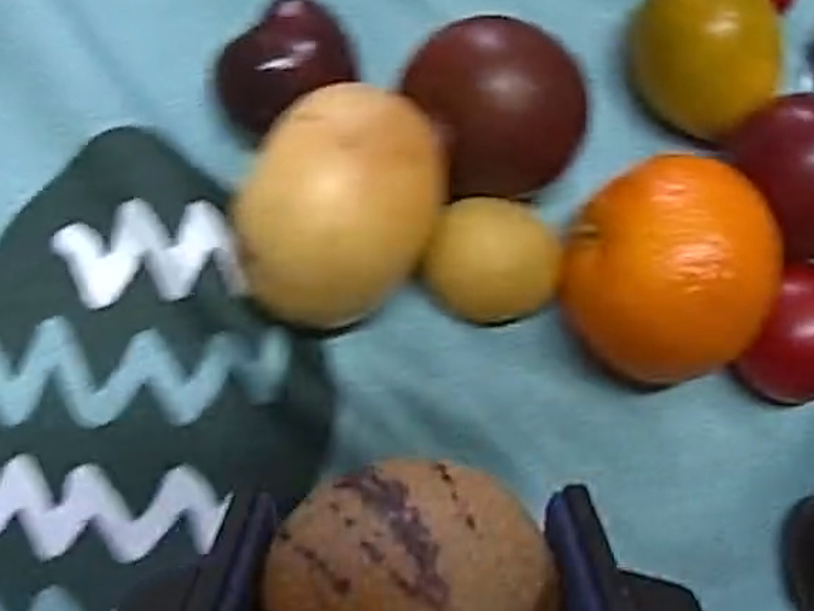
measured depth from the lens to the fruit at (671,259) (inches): 6.1
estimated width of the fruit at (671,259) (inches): 1.8
